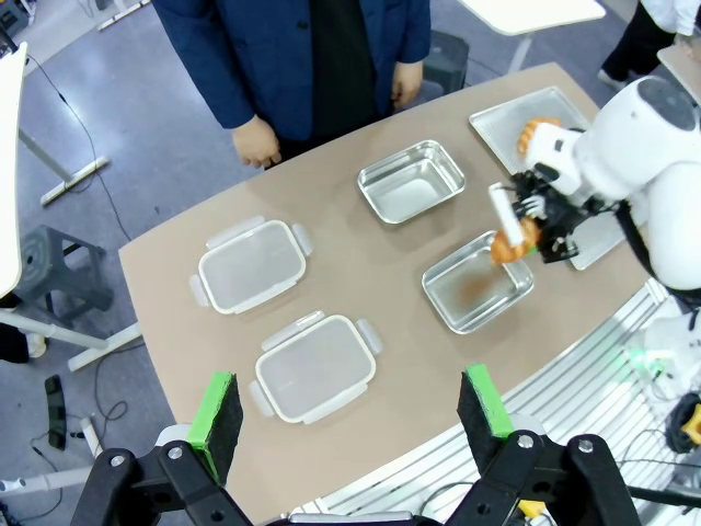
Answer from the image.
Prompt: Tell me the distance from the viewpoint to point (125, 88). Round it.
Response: 2.0 meters

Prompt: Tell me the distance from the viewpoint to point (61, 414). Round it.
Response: 1.4 meters

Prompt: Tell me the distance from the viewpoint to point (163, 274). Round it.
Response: 0.7 meters

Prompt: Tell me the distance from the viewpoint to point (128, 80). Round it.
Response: 2.0 meters

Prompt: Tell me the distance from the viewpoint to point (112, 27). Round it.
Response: 2.3 meters

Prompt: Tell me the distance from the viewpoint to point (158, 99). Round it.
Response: 2.0 meters

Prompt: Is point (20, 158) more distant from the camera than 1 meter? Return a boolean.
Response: true

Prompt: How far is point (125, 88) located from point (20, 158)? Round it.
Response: 0.9 meters

